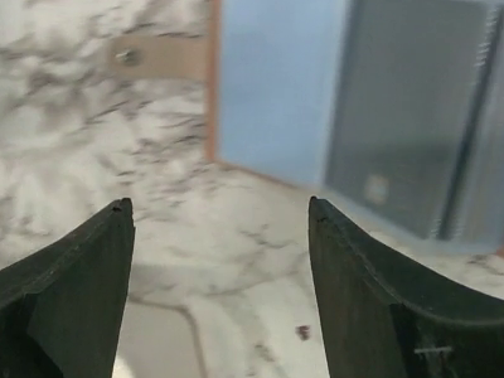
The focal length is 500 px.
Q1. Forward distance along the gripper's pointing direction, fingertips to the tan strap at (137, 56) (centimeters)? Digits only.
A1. 14.3

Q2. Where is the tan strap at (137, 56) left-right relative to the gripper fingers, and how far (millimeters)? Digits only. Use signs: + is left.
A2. 51

